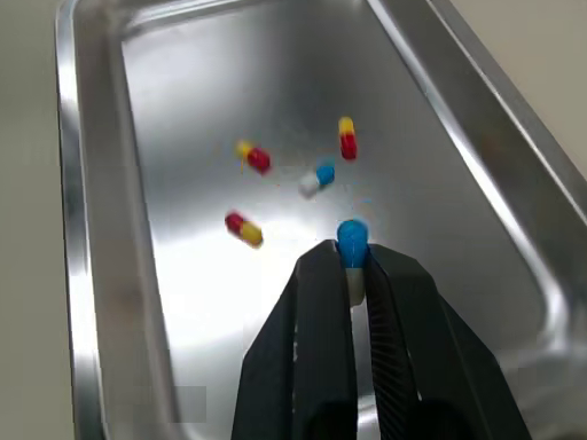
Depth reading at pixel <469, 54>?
229 millimetres

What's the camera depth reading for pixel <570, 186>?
182 millimetres

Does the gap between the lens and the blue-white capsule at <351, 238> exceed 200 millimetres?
no

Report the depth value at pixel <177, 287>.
200 millimetres

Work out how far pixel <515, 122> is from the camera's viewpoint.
201 millimetres

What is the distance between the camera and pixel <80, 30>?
262 millimetres

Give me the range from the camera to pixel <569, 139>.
227 millimetres

